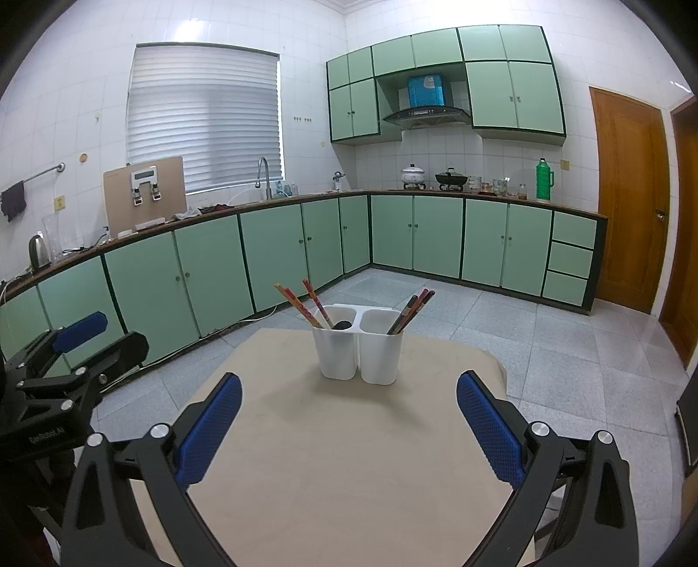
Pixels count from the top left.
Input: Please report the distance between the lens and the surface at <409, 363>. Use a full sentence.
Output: The depth of the surface at <409, 363> is 1.6 ft.
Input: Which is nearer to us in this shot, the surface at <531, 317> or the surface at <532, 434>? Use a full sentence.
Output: Of the surface at <531, 317> and the surface at <532, 434>, the lower depth value goes to the surface at <532, 434>.
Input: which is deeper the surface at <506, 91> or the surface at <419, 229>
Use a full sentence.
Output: Between the surface at <506, 91> and the surface at <419, 229>, the more distant from the lens is the surface at <419, 229>.
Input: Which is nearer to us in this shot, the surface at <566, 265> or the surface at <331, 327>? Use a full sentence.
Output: Of the surface at <566, 265> and the surface at <331, 327>, the camera is closer to the surface at <331, 327>.
